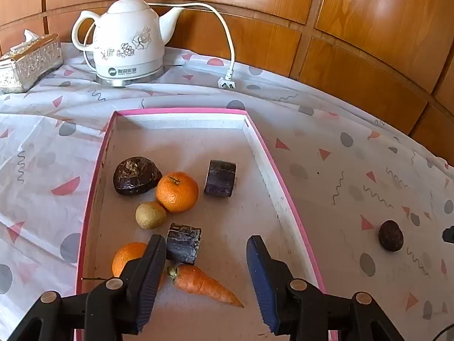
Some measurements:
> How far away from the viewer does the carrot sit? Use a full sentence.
The carrot has a depth from the camera of 159 millimetres.
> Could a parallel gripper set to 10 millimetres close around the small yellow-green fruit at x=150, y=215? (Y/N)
N
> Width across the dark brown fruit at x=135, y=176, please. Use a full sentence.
Width-wise, the dark brown fruit at x=135, y=176 comes in at 48 millimetres.
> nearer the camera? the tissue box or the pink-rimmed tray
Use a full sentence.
Between the tissue box and the pink-rimmed tray, the one more in the foreground is the pink-rimmed tray.
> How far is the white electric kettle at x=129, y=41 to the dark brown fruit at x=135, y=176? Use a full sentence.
The white electric kettle and the dark brown fruit at x=135, y=176 are 278 millimetres apart.
